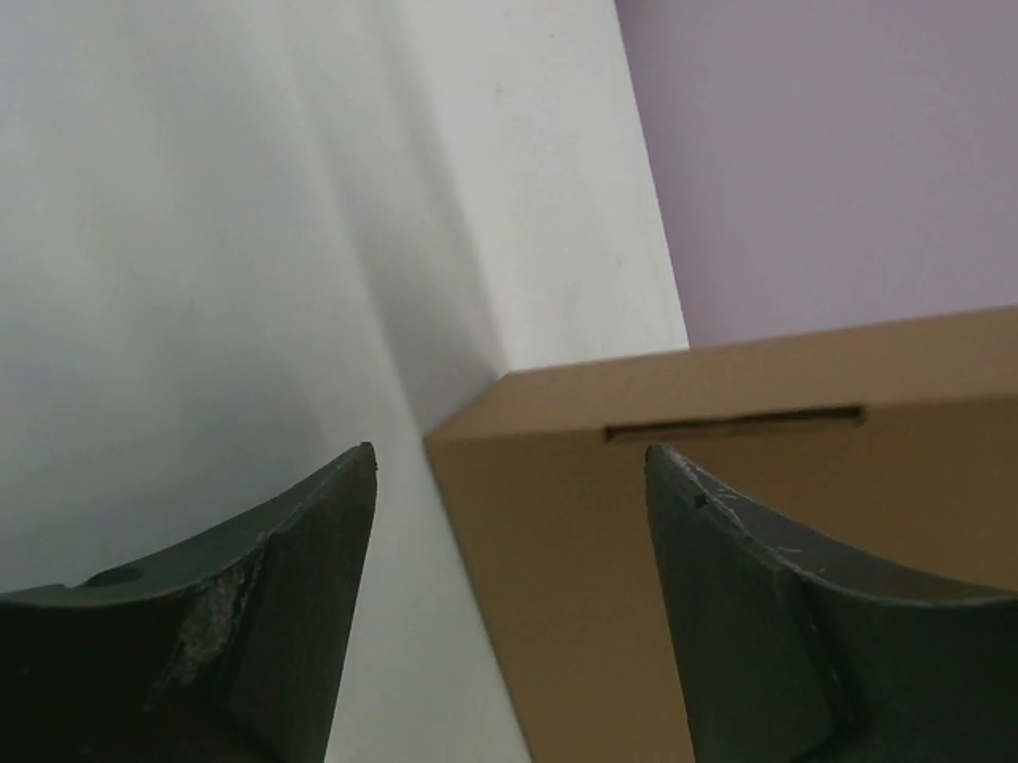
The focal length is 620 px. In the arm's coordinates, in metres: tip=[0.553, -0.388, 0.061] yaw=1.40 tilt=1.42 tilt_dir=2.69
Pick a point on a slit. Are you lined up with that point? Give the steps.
Slit: pixel (735, 425)
Where the gripper would land if lowered vertically: (386, 470)
Offset right in the picture ≈ 0.020 m
Offset up in the picture ≈ 0.004 m
Picture right, in the arm's axes = (cos(yaw), sin(yaw)) = (cos(1.40), sin(1.40)) = (0.170, 0.985)
Picture up, in the arm's axes = (-sin(yaw), cos(yaw)) = (-0.985, 0.170)
Move = offset right * picture right + offset up * picture up = 0.020 * (0.170, 0.985) + 0.004 * (-0.985, 0.170) = (-0.001, 0.020) m
Target = tip + move = (0.553, -0.388) + (-0.001, 0.020) = (0.552, -0.368) m
Distance to move = sqrt((-0.001)^2 + 0.020^2) = 0.02002 m
Lined up (within 0.02 m)? 0.02002 >= 0.02, so no
